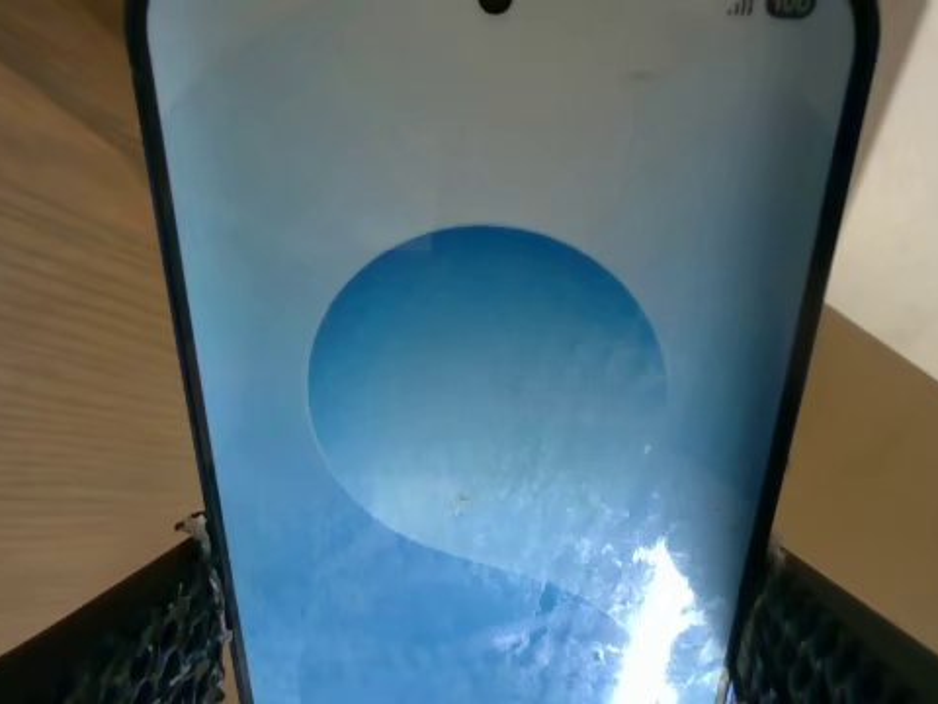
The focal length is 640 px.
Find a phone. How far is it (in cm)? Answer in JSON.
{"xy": [489, 372], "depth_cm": 7.8}
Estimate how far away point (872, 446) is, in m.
0.89
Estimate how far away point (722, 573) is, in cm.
8.5
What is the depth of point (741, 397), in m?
0.08
